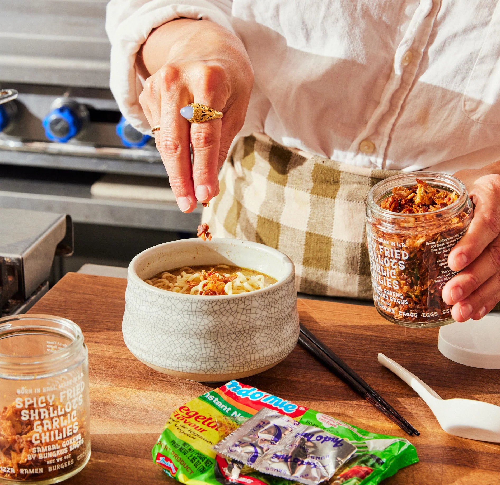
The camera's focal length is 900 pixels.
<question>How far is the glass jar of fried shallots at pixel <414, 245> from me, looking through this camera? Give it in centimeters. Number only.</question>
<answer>59.3</answer>
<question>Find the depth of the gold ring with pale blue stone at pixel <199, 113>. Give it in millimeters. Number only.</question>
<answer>632</answer>
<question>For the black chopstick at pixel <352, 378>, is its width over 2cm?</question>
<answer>no</answer>
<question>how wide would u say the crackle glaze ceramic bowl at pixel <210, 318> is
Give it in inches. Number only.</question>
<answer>4.5</answer>
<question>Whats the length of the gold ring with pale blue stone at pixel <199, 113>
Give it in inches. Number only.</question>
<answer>1.2</answer>
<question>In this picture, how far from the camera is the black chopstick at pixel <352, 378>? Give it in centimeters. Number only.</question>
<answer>62.1</answer>
